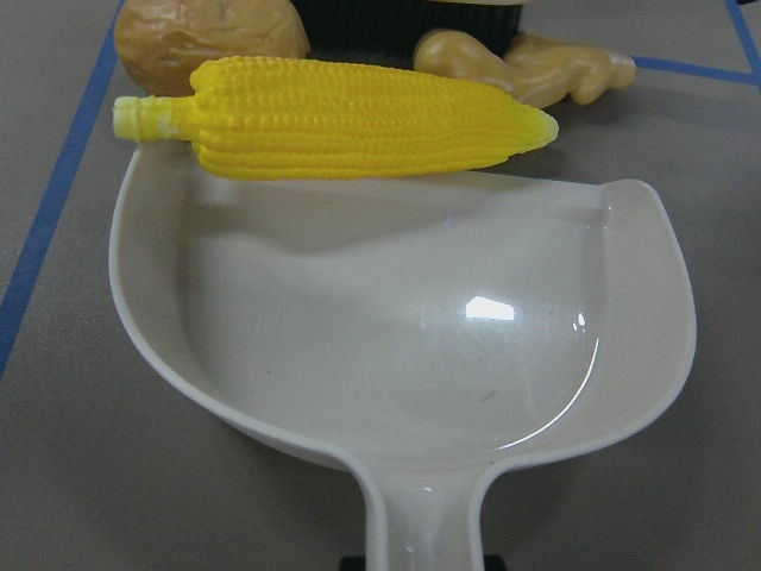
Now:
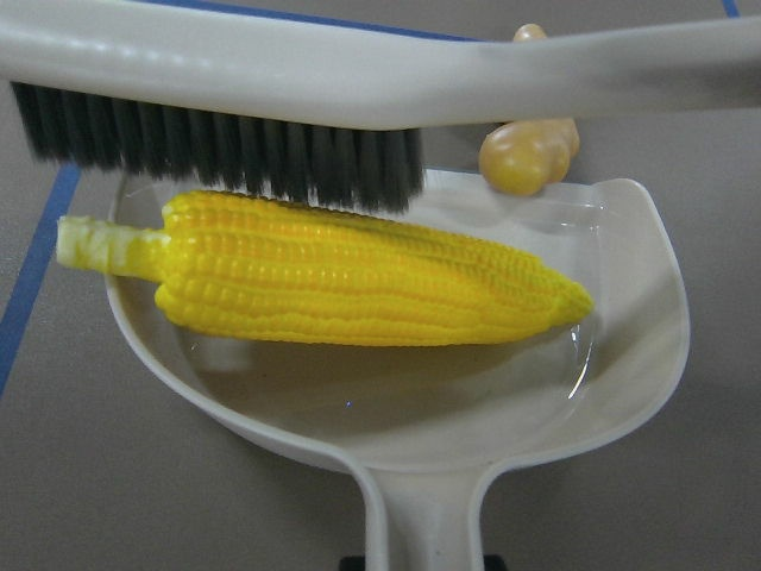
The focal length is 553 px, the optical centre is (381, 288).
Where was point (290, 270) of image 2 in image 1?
moved
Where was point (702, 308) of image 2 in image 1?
[703, 303]
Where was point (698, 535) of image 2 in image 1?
[699, 531]
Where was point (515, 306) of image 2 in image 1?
moved
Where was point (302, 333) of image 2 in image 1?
moved
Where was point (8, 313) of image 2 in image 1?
[5, 305]
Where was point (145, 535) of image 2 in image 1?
[144, 530]
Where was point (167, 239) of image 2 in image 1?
moved
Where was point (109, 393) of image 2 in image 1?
[107, 386]
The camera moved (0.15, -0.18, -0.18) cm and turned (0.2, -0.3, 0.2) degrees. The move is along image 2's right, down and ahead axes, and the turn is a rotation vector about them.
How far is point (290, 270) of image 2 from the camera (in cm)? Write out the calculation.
Same point in image 1: it moved, so can't triangulate
Estimated depth: about 18.5 cm
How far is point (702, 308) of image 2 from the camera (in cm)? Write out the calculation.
Same point in image 1: (703, 303)
Lens distortion: small
Without the rotation = (703, 303) rotated by (-0.2, 0.3, -0.2) degrees = (707, 304)
Shift in x = 707 - 702 = 5 px, too small to triangulate
Estimated depth: about 27.3 cm
